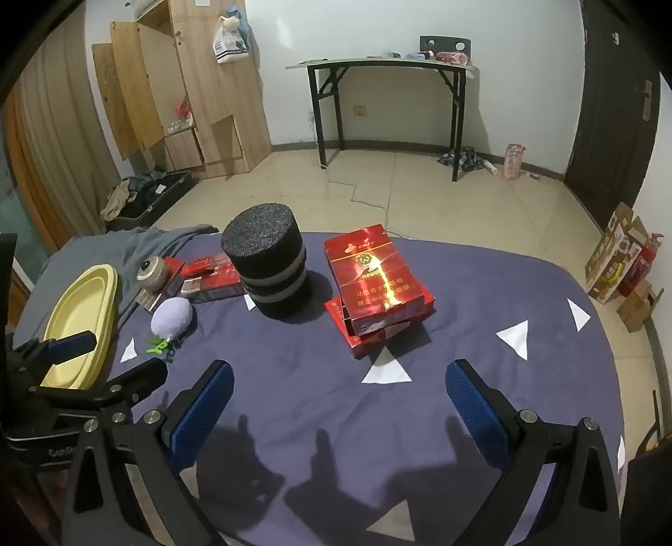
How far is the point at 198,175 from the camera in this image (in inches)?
65.94

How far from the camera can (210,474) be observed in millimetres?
165

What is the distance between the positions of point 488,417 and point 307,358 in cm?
18.5

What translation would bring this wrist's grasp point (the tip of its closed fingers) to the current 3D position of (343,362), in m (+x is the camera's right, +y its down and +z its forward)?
(0.006, 0.033, 0.098)

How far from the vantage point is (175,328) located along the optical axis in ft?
0.832

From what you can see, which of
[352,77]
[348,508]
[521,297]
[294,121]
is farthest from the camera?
[294,121]

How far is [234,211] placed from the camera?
1332 mm

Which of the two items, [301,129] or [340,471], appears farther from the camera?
[301,129]

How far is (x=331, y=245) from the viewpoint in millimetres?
219

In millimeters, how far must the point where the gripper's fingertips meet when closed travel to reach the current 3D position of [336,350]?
108

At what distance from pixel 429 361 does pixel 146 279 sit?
340 mm

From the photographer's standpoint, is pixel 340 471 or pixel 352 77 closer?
pixel 340 471

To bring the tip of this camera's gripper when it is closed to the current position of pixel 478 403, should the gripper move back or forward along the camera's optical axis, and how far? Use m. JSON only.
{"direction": "back", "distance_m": 0.054}

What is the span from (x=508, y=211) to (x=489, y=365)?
131.2 cm

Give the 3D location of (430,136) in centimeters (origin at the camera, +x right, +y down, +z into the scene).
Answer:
(65.2, -101.3, 150.3)

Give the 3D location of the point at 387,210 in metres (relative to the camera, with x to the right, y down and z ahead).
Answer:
(0.246, -0.354, 1.200)

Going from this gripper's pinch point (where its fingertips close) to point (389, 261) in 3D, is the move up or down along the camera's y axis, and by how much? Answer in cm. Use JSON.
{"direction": "up", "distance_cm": 5.5}

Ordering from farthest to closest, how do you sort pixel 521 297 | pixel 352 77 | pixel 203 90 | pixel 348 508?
pixel 352 77 → pixel 203 90 → pixel 521 297 → pixel 348 508

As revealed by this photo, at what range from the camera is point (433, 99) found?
1.298 m

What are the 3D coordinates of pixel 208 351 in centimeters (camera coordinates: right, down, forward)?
(-13.5, 7.1, 25.1)

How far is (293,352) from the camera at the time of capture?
240 millimetres

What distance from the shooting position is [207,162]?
158.6 cm

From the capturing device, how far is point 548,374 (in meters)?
0.175

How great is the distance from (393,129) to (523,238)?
3.655 ft

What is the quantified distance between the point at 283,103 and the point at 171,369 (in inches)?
76.47

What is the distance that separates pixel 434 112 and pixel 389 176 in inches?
24.13

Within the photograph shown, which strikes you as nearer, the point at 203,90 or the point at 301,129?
the point at 203,90
